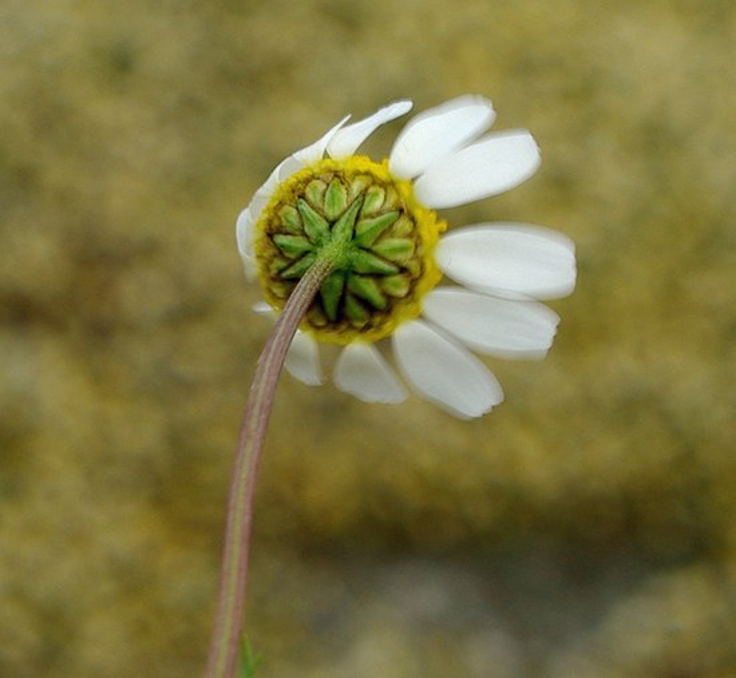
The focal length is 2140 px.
I'm curious how wide the yellow disc floret at pixel <352, 245> is. Use cm.
1.1 cm
I'm curious how wide the flower at pixel <408, 256> is. Use cm.
1.9 cm
Let me check the distance from the yellow disc floret at pixel <352, 245> to the flower at pixel <408, 256>. Use cm.
0.3 cm
